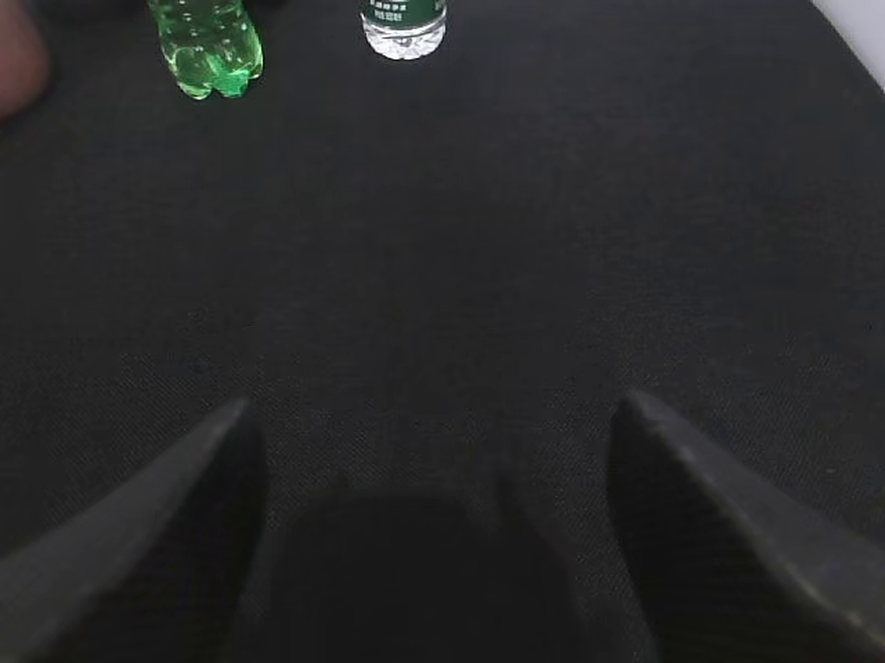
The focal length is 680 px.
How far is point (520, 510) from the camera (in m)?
0.262
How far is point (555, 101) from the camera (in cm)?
40.5
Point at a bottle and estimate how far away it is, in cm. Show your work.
Location: (210, 42)
Opposite edges: (162, 49), (262, 49)
Size in pixels = 262 - 162 = 100 px
Physical size ≈ 5.5 cm
Depth = focal length · physical size / size in pixels = 680 · 5.5 / 100 = 37.4 cm
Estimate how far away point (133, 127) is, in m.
0.405
